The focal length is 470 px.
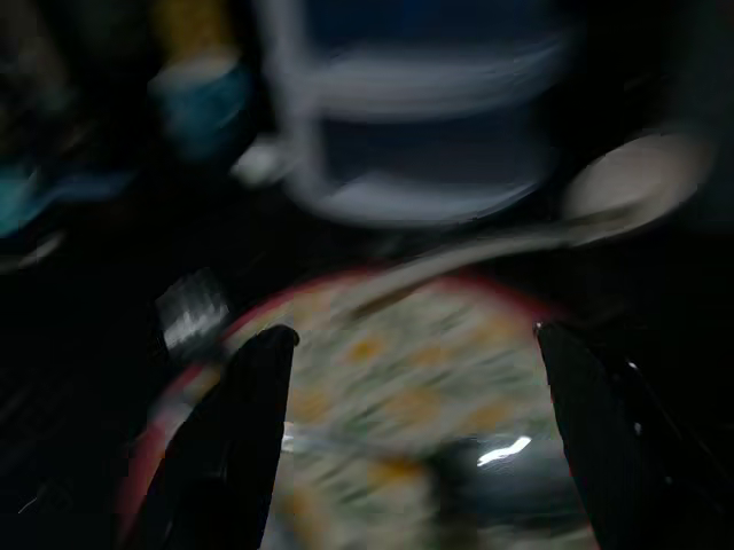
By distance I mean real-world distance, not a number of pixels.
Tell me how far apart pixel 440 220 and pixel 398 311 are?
0.329ft

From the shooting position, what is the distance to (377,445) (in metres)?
0.212

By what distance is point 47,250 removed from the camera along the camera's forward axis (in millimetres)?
362

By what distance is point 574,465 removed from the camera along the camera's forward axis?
8.8cm

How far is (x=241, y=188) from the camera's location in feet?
1.229

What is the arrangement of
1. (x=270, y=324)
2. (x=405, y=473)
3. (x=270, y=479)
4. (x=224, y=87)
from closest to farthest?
1. (x=270, y=479)
2. (x=405, y=473)
3. (x=270, y=324)
4. (x=224, y=87)

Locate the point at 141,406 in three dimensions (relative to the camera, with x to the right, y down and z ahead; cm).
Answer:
(-12.8, 7.3, 25.8)

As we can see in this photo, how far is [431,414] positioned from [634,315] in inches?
5.25

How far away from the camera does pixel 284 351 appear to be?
0.100 metres

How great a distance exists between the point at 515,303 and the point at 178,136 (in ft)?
1.041

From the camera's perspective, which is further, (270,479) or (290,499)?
(290,499)

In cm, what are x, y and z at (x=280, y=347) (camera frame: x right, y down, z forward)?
(-1.9, 1.5, 9.8)

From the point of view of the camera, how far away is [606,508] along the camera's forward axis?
0.076 m

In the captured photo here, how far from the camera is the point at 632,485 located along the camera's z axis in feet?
0.228

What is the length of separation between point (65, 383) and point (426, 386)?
0.212m

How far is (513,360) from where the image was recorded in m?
0.228

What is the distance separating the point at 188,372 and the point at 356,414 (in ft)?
0.354

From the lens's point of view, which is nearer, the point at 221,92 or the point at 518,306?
the point at 518,306

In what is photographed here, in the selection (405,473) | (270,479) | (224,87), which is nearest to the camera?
(270,479)

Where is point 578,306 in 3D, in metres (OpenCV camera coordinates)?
(0.117, 0.018, 0.263)

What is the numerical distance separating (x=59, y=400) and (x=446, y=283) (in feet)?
0.760

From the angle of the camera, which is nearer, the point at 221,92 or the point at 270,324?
the point at 270,324

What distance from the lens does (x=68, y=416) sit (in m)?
0.259
